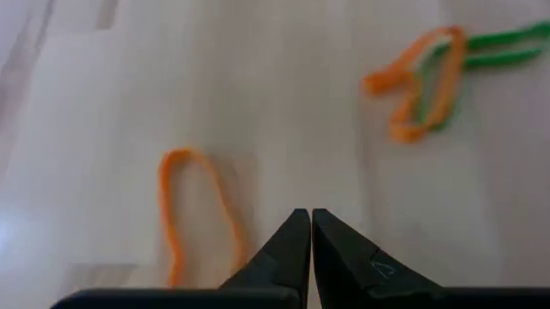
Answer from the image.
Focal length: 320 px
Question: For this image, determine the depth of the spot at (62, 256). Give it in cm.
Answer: 14.0 centimeters

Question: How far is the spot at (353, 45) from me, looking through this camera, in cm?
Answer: 15.5 centimeters

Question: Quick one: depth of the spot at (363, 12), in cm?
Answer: 16.2 centimeters

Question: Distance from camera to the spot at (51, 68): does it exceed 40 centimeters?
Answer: no

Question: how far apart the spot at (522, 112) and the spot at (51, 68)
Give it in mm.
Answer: 236 millimeters

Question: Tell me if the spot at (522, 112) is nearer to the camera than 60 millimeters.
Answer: no

